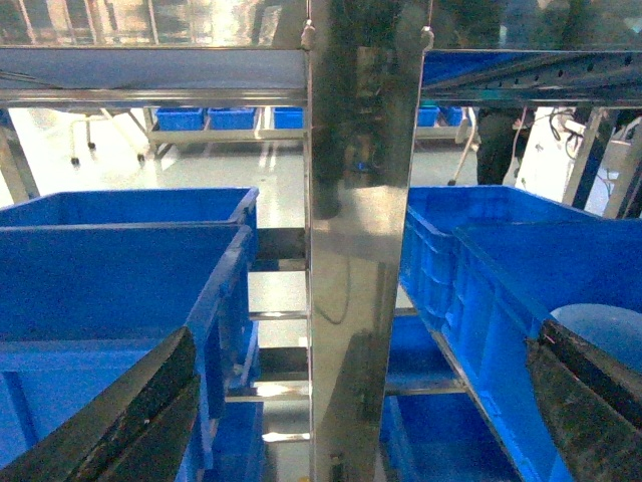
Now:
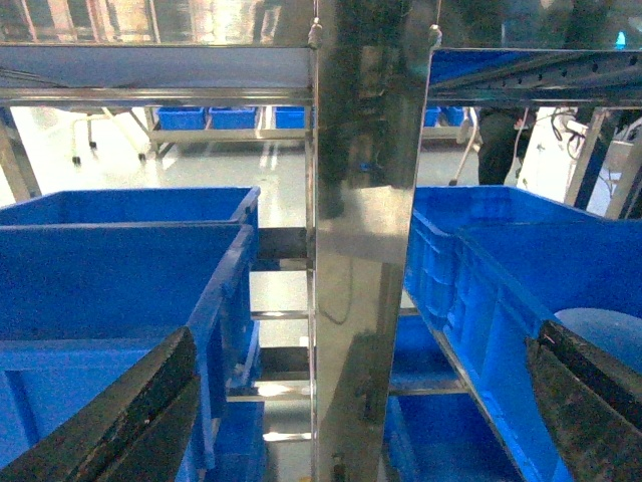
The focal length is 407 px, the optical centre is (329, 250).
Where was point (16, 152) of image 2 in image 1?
[14, 153]
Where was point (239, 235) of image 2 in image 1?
[237, 235]
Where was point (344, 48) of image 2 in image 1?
[338, 49]
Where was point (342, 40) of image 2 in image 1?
[336, 41]
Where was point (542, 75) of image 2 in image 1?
[539, 76]
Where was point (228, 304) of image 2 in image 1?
[226, 305]
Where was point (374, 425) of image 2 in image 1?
[371, 424]
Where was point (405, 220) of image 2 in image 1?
[399, 220]
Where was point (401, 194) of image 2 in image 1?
[395, 194]
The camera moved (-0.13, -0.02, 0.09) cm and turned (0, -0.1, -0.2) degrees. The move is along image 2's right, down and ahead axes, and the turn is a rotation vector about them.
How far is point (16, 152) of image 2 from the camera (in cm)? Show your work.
Match in image 1: (14, 153)
Lens distortion: small
Without the rotation = (14, 153) rotated by (0, 0.1, 0.2) degrees = (15, 152)
Shift in x = 15 - 16 = -1 px, too small to triangulate
Estimated depth: about 88.1 cm
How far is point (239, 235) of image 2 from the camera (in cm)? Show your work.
Match in image 1: (237, 235)
Lens distortion: small
Without the rotation = (237, 235) rotated by (0, 0.1, 0.2) degrees = (238, 235)
Shift in x = 238 - 239 = -1 px, too small to triangulate
Estimated depth: about 56.9 cm
